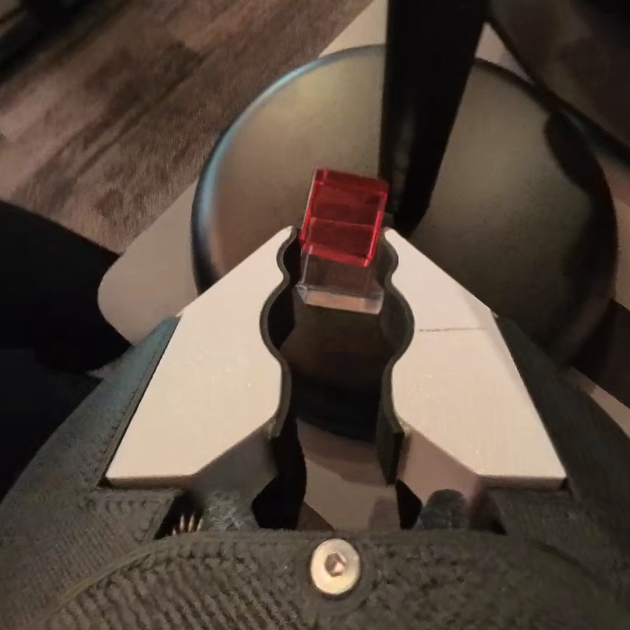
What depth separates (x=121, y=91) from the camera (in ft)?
3.71

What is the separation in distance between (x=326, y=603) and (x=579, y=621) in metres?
0.03

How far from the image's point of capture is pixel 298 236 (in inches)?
5.10

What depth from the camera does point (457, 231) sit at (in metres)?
0.22

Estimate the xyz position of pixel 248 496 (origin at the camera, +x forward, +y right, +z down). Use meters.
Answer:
(0.077, -0.011, 0.030)

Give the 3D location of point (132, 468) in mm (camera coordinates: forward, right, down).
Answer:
(70, -27, 23)

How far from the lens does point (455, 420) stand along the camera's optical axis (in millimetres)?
73

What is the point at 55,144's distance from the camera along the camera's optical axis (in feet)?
3.64

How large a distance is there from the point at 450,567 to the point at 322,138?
227mm

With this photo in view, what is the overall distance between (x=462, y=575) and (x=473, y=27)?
0.12 m

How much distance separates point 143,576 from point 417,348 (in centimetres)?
5.7

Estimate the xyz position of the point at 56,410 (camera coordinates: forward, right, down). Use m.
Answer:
(0.267, -0.150, 0.053)

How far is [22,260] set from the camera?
1.110ft

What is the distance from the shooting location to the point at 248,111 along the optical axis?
0.812 feet

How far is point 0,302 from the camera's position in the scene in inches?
12.52

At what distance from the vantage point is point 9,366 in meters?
0.27
